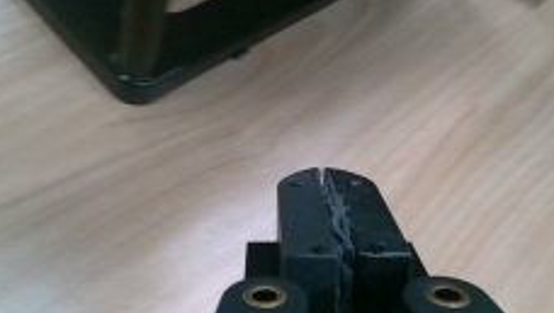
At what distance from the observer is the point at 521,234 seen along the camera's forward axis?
10.77 inches

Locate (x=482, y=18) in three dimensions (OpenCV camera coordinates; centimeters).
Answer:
(14.1, -9.4, 37.2)

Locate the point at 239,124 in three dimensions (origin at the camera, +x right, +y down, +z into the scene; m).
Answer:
(-0.017, -0.014, 0.248)

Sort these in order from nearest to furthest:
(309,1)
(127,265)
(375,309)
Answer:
(375,309), (127,265), (309,1)

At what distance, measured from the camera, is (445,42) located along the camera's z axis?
0.342 meters

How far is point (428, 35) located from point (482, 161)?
9.3cm

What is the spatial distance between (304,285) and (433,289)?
1.9 centimetres

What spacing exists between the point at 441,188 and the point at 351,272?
203 mm

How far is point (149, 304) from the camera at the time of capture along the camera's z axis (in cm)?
18.7

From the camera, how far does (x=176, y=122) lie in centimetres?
23.6

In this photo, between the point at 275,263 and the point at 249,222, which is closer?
the point at 275,263

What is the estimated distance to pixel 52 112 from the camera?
0.711 feet

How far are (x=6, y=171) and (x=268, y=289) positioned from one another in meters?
0.158

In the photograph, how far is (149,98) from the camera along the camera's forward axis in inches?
9.15

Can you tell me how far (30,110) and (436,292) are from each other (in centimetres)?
19.0

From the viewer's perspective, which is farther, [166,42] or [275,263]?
[166,42]

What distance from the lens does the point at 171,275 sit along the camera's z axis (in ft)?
0.644

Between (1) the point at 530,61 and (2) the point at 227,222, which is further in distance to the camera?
(1) the point at 530,61

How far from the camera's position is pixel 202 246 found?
0.207 m

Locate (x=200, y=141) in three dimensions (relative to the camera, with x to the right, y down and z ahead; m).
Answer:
(-0.034, -0.006, 0.234)

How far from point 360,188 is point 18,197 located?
142 millimetres

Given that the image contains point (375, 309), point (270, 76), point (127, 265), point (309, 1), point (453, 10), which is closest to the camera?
point (375, 309)

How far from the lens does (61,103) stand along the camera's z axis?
0.221 m
